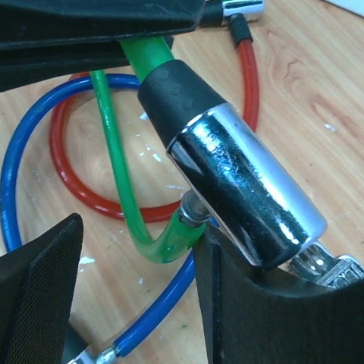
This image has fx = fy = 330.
Q1. Give the horizontal offset in the image from the fingertips to the chrome barrel near (246, 190). Report lengths in meters. Format: JSON Count right as positive.
A1. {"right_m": 0.027}

Q2. What distance separates the chrome barrel near (246, 190) from the camera (meters)? Format: JSON
A2. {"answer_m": 0.070}

